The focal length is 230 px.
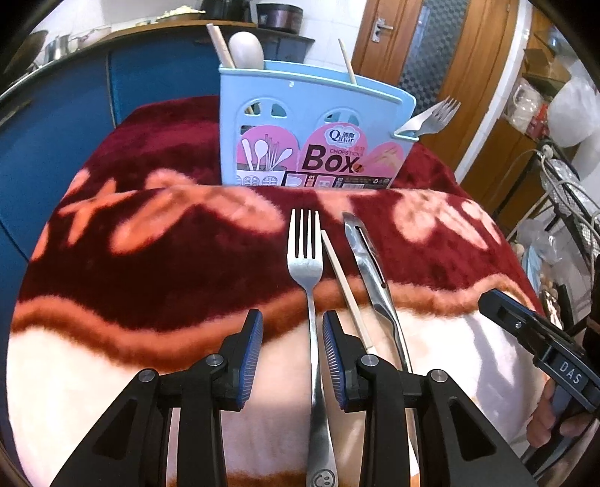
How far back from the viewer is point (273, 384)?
4.12 inches

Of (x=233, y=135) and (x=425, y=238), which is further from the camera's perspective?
(x=425, y=238)

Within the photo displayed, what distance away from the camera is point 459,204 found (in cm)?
24.3

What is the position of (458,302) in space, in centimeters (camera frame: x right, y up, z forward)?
(13.3, -3.7, 15.2)

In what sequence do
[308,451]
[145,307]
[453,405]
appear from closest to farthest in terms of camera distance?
[453,405] → [308,451] → [145,307]

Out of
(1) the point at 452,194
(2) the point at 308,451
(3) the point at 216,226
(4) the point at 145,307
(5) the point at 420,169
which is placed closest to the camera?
(2) the point at 308,451

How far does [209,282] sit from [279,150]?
0.380ft

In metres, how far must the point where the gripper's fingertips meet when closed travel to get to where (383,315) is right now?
0.056

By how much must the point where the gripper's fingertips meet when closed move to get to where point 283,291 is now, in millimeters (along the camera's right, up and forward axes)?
(-6, 14, 7)

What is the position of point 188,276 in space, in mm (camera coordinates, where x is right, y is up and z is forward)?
(-66, -12, 132)

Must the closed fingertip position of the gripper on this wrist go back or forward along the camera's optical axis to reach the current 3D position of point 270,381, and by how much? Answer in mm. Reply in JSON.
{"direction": "back", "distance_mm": 25}

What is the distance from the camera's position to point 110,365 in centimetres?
8.9

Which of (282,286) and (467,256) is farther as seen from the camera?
(467,256)

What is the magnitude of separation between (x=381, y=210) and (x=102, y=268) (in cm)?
23.7

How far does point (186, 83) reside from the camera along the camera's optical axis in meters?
0.508

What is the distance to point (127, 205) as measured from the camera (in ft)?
0.516

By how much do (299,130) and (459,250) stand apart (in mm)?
189

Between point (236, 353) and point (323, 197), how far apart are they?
15.5 cm

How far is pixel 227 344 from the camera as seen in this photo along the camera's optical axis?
0.089m

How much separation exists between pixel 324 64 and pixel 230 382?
5.211ft

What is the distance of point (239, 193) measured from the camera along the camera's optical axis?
0.607 ft

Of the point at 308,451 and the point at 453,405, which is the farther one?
the point at 308,451

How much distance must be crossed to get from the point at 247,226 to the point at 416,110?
1460mm

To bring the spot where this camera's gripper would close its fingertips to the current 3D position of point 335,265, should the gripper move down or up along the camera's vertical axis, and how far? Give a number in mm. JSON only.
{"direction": "up", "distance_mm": 29}

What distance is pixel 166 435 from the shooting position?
5.1 centimetres

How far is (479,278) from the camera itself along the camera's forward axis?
17.3 cm

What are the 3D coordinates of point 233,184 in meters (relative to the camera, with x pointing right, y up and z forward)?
(-0.056, 0.066, 0.199)
